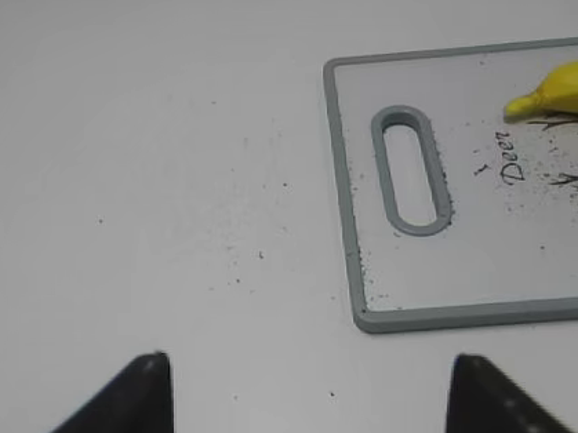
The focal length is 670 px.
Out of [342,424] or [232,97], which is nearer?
[342,424]

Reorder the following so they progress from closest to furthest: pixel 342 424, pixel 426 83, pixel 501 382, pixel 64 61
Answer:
pixel 501 382 → pixel 342 424 → pixel 426 83 → pixel 64 61

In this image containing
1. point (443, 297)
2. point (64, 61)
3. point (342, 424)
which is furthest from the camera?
point (64, 61)

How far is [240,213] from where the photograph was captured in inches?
16.79

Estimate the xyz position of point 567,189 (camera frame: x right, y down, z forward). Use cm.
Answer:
(17.0, -1.6, 41.4)

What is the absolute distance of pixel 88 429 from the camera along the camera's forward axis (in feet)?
0.313

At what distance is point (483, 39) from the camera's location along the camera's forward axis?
514 mm

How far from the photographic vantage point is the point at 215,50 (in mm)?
527

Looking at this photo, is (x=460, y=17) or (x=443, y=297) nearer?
(x=443, y=297)

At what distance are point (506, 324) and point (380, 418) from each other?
0.089 m

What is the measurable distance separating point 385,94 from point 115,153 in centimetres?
19.2

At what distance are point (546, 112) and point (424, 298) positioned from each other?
6.77 inches

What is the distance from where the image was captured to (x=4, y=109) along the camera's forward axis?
500 millimetres

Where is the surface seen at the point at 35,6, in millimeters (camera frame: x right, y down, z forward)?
(-213, -176, 577)

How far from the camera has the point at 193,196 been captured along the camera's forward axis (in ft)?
1.434

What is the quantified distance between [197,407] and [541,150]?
0.266m

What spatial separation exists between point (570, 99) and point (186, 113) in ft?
0.848

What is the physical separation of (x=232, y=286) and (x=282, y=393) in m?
0.073

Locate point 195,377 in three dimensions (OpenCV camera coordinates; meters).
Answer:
(-0.050, 0.085, 0.360)

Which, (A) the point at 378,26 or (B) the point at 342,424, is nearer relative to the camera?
(B) the point at 342,424

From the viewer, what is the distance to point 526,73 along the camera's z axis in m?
0.480

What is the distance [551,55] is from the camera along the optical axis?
49.0 centimetres

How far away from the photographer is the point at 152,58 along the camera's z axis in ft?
1.726
